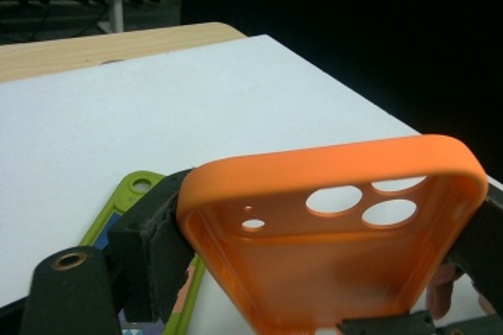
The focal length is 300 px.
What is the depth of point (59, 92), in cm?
27.5
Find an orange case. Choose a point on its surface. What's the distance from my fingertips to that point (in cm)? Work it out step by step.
Where the fingertips would meet: pixel (319, 188), depth ≈ 11.4 cm
Orange case: pixel (312, 263), depth ≈ 9.8 cm
Ahead = object depth - fingertip depth = 9.8 - 11.4 = -1.6 cm
Right of the fingertips ≈ -0.4 cm
Down from the fingertips ≈ 2.3 cm
Distance = sqrt(ahead^2 + right^2 + down^2) = sqrt((-1.6)^2 + (-0.4)^2 + 2.3^2) = 2.8 cm
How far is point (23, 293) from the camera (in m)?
0.164
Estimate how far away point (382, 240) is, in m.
0.090
